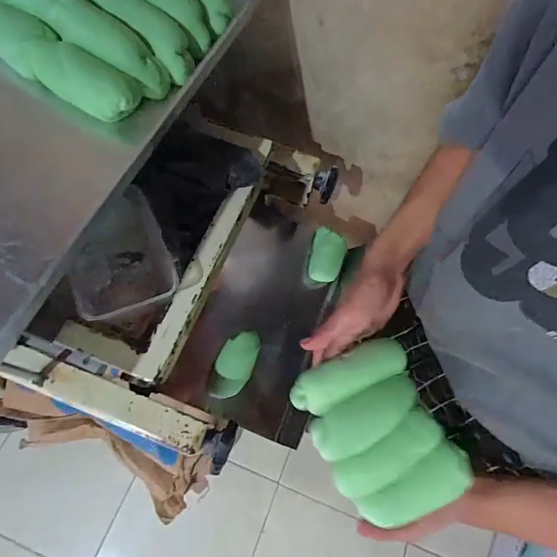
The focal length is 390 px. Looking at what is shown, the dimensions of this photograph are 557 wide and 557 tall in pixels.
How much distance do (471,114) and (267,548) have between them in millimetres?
1240

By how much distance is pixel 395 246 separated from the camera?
1.322 ft

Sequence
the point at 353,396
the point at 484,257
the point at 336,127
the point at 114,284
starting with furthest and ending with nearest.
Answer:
the point at 336,127 > the point at 114,284 > the point at 353,396 > the point at 484,257

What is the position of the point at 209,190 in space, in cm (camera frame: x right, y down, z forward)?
(-9.7, -12.4, 54.6)

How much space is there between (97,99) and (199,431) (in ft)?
1.316

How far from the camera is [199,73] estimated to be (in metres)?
0.428

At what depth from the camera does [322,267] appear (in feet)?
2.346

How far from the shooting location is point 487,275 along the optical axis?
1.033ft

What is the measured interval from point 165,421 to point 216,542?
2.772 ft

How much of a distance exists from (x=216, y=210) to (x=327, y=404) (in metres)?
0.309

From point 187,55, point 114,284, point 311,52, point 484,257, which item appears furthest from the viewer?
point 311,52

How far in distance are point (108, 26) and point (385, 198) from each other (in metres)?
0.583

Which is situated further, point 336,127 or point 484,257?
point 336,127

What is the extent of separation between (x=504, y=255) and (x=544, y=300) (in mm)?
44

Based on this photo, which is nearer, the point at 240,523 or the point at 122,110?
the point at 122,110

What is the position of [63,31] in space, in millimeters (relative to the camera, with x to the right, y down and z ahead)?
(-224, -257, 404)

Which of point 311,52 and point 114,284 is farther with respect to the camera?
point 311,52

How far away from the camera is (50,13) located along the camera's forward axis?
1.346ft

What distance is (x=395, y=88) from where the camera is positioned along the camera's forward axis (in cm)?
61.4

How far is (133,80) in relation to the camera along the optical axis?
1.348ft

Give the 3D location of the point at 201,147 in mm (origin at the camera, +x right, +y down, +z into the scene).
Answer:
(-111, -189, 561)

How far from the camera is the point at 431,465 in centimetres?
37.8

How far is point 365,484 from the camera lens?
0.370 m
